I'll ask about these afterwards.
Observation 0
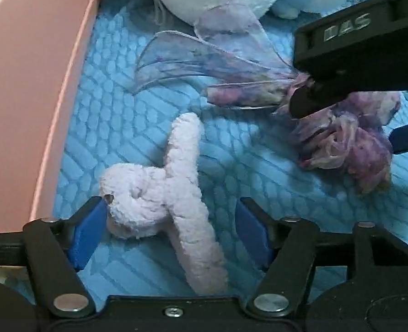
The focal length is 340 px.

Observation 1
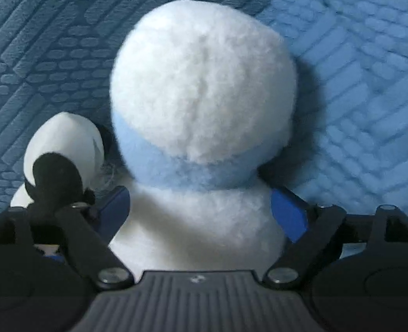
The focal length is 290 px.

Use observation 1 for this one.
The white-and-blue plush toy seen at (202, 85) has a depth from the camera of 12.7 centimetres.
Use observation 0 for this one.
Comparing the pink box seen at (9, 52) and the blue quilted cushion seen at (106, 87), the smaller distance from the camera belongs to the pink box.
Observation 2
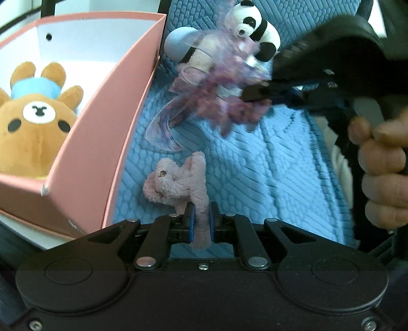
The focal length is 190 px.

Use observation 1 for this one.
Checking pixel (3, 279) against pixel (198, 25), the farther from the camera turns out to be pixel (198, 25).
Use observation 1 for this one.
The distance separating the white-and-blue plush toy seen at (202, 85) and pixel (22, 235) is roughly 9.6 centimetres.
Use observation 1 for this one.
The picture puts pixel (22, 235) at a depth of 7.0 centimetres.
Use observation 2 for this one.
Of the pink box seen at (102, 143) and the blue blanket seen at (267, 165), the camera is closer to the pink box.
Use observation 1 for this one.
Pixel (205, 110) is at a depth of 13.0 centimetres.
